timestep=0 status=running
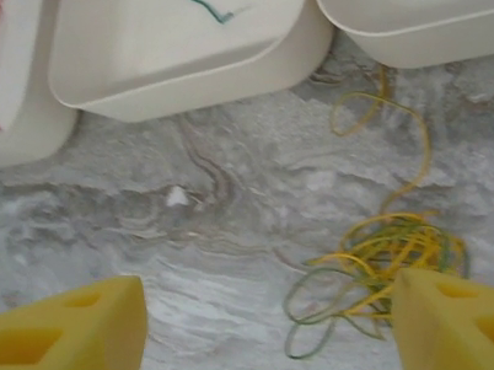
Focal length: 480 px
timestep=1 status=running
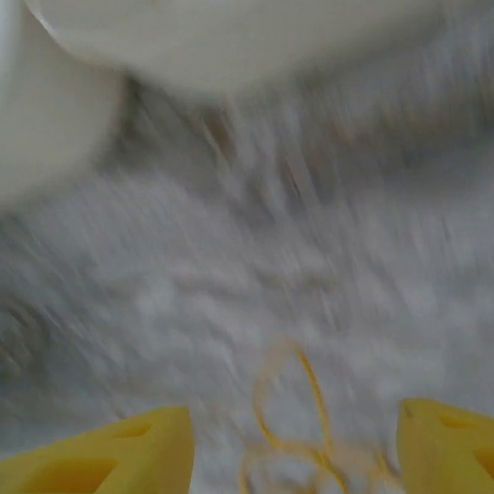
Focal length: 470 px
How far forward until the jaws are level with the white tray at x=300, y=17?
4.1 in.
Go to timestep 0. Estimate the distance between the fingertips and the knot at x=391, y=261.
9.3 in.
